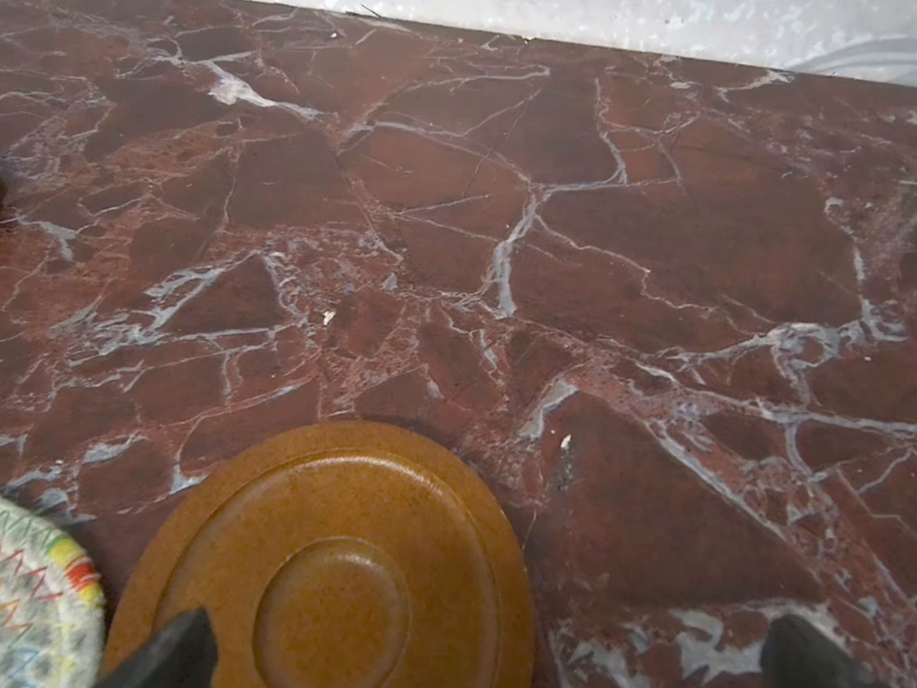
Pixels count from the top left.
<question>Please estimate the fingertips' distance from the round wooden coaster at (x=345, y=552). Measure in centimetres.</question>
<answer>7.9</answer>
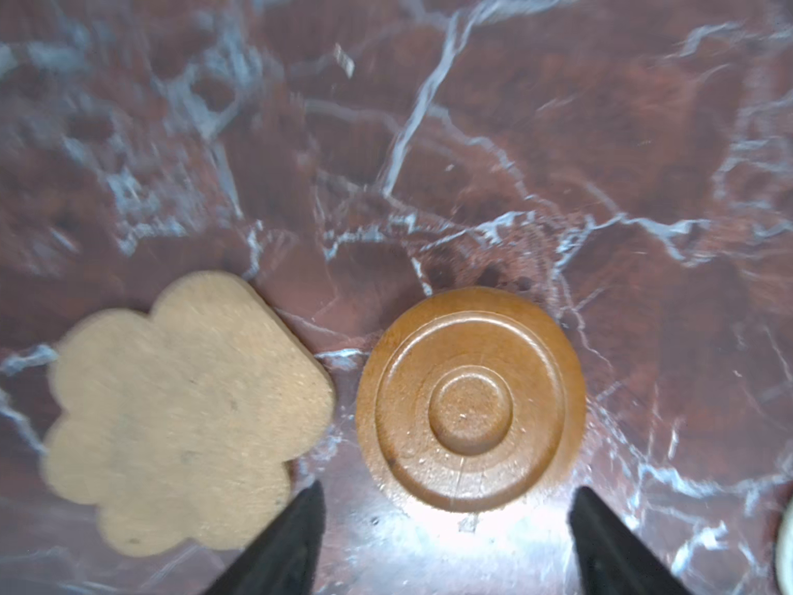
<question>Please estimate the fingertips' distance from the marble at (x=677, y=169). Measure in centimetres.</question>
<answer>18.1</answer>
